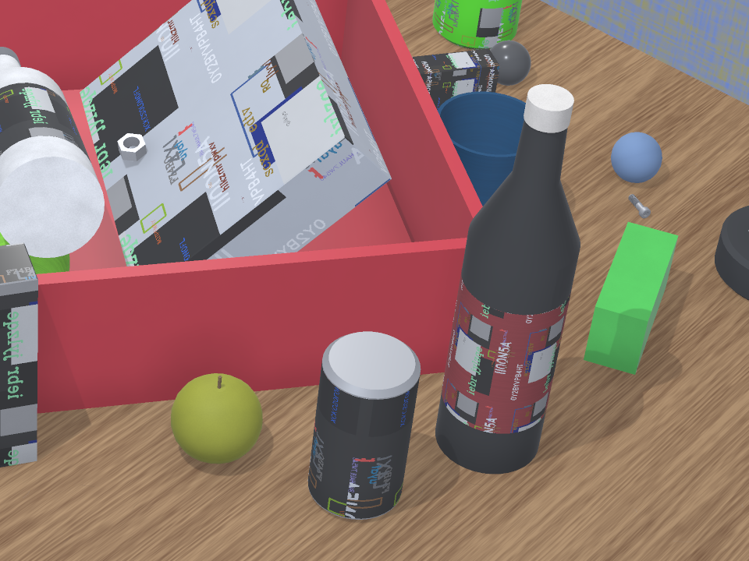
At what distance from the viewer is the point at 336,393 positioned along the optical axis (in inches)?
56.93

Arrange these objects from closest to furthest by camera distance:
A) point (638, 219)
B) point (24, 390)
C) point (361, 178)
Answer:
1. point (24, 390)
2. point (361, 178)
3. point (638, 219)

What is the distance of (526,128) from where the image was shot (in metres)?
1.410

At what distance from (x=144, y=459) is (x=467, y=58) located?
487 millimetres

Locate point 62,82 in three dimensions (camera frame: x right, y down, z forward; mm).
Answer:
(-264, -168, 1859)

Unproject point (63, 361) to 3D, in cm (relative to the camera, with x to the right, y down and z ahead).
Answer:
(-21.8, 5.7, 153.8)

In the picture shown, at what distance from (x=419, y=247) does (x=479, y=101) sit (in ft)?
0.767

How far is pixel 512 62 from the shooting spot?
191.7 cm

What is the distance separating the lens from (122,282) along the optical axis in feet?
4.938

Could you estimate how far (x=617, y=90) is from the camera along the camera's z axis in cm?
195.6

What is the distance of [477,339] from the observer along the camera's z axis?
4.900 ft

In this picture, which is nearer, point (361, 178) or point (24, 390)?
point (24, 390)

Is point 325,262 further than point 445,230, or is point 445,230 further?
point 445,230

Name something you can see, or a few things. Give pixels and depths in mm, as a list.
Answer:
- box (232, 134): 1635 mm
- nut (132, 142): 1692 mm

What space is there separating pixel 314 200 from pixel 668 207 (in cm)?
37.9

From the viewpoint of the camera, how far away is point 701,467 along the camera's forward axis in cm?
159.2

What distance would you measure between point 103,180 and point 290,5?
0.737ft

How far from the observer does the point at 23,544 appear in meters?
1.466
